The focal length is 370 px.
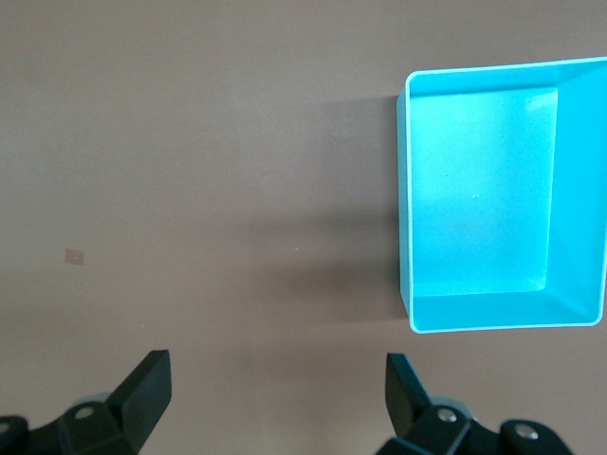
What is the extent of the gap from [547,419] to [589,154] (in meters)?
0.429

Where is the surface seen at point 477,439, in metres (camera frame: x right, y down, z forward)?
(0.048, 0.058, 0.101)

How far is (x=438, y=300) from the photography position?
0.554 metres

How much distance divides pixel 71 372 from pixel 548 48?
885mm

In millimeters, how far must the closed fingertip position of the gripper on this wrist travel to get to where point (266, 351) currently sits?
453

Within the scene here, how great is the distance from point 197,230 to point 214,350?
0.199 metres

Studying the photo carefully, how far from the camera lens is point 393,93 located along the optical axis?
0.515 metres

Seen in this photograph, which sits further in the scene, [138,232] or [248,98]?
[138,232]

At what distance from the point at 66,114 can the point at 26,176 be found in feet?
0.391

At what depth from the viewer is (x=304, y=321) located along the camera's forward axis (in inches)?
22.87

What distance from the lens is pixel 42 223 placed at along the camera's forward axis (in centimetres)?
57.0

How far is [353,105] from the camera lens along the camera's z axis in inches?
20.49

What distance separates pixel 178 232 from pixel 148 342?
195mm

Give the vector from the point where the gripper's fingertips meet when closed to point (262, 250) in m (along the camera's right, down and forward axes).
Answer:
(-0.056, -0.026, 0.399)

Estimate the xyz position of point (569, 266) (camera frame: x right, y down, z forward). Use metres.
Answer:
(0.370, 0.053, 0.510)

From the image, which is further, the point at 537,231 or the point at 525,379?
the point at 525,379

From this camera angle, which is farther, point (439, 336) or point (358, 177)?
point (439, 336)

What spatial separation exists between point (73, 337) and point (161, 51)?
477mm

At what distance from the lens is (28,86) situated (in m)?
0.534

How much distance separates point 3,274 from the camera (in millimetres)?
588

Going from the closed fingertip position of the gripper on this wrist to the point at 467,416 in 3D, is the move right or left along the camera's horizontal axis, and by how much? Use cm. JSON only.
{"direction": "right", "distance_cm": 5.7}

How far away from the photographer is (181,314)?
23.11 inches

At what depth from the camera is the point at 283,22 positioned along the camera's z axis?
50.4 cm

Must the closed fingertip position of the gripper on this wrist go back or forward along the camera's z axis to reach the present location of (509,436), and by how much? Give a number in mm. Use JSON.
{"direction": "back", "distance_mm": 69}

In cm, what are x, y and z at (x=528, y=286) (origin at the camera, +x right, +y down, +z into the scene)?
(34.0, 8.8, 55.5)
